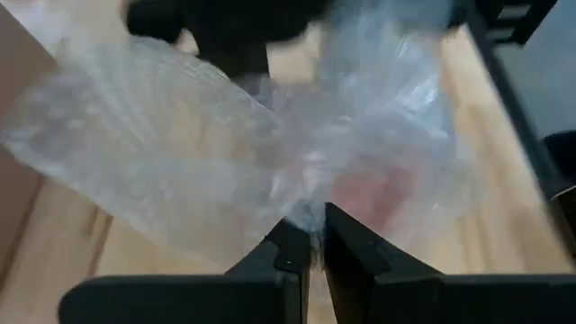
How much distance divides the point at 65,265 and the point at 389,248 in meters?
0.275

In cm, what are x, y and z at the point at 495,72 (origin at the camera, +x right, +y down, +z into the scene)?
(21.5, -9.7, 30.2)

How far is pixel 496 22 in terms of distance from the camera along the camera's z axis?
50.3 centimetres

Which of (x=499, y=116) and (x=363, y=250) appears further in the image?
(x=499, y=116)

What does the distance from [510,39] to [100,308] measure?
700mm

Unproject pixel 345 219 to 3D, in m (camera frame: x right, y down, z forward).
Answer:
(0.017, 0.016, 0.088)

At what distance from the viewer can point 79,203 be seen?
264 millimetres

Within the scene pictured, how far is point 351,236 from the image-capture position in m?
0.076

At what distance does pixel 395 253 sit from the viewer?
0.066 m

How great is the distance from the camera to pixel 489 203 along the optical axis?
9.24 inches

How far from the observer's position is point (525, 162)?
0.820 feet

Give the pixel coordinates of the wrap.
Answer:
[369,135]

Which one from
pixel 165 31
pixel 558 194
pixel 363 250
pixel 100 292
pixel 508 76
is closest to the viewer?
pixel 100 292

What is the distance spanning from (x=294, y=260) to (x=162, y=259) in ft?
0.678

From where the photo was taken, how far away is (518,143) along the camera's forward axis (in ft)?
0.851

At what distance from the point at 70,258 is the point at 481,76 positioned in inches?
16.62

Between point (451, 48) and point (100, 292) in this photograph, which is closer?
point (100, 292)

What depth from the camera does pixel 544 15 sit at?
0.474m
